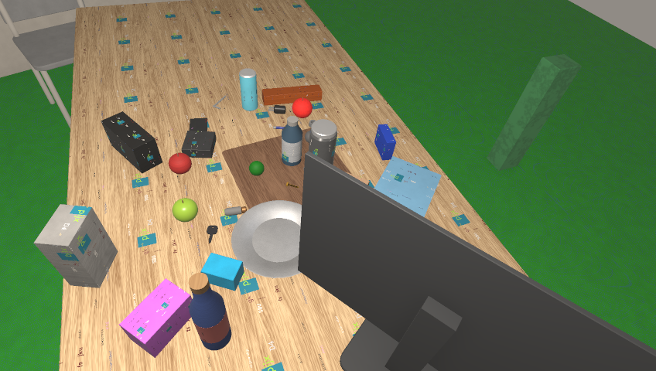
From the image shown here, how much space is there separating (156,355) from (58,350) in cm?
110.9

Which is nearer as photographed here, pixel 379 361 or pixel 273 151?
pixel 379 361

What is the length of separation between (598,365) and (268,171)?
0.85 meters

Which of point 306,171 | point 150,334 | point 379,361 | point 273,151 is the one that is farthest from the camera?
point 273,151

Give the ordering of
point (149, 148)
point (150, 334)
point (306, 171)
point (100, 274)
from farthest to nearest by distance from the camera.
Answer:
point (149, 148), point (100, 274), point (150, 334), point (306, 171)

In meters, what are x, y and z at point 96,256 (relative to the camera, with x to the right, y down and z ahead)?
(-0.485, 0.148, 0.795)

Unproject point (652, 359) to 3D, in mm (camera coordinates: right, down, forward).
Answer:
(342, 183, 400)

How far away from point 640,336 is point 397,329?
1.76m

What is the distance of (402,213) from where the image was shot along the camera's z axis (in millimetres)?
503

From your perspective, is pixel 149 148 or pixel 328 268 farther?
pixel 149 148

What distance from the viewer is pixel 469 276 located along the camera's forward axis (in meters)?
0.50

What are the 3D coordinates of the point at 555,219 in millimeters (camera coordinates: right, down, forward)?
(1327, 196, 2211)

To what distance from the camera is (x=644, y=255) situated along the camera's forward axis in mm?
2090

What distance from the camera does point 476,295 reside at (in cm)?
50.9

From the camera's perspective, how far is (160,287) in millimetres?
755

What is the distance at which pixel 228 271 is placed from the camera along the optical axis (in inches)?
32.32

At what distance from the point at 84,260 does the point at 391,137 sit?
2.716ft

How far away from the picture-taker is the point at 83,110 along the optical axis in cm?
120.6

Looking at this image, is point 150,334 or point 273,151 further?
point 273,151

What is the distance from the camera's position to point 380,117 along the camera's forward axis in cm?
132.2

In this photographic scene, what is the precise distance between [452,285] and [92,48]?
156.1 centimetres

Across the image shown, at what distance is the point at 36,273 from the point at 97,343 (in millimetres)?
1289

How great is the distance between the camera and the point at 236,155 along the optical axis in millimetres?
1130
